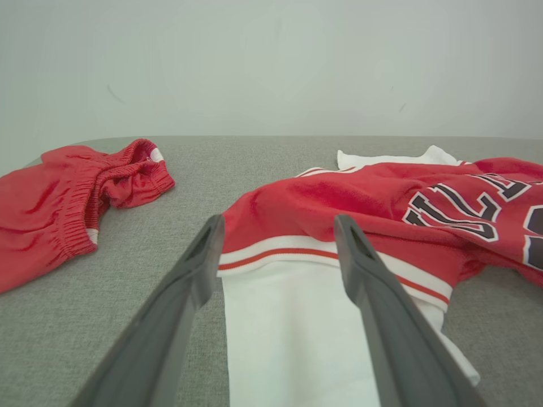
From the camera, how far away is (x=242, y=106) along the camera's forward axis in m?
0.54

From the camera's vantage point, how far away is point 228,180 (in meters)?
0.28

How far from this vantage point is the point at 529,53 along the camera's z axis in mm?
499

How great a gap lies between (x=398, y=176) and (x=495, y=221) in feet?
0.24

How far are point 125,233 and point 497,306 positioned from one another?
0.27 meters

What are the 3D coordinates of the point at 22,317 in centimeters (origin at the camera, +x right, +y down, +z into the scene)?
(-15.6, 7.2, 17.0)

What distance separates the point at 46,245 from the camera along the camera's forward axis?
7.57 inches

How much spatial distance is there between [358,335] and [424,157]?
24.6 centimetres

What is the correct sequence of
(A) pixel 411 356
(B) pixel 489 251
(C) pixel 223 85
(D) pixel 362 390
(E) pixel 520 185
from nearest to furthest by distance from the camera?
(A) pixel 411 356 → (D) pixel 362 390 → (B) pixel 489 251 → (E) pixel 520 185 → (C) pixel 223 85

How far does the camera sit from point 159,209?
0.25m

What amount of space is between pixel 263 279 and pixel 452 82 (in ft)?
1.89

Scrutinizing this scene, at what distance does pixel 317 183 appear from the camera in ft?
0.57

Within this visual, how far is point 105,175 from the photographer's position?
23.4cm

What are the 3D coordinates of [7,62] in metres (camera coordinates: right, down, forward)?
(-0.479, -0.256, 0.473)

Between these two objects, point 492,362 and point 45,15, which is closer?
point 492,362

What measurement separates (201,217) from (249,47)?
1.245ft

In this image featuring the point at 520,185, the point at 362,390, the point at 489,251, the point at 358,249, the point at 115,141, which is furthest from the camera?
the point at 115,141

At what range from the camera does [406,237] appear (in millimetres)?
174

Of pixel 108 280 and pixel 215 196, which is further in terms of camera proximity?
pixel 215 196

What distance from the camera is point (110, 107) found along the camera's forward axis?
1.738 ft

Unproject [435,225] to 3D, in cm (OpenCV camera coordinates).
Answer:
(11.6, 1.6, 19.3)

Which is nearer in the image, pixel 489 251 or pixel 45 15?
pixel 489 251

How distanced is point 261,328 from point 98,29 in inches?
21.82
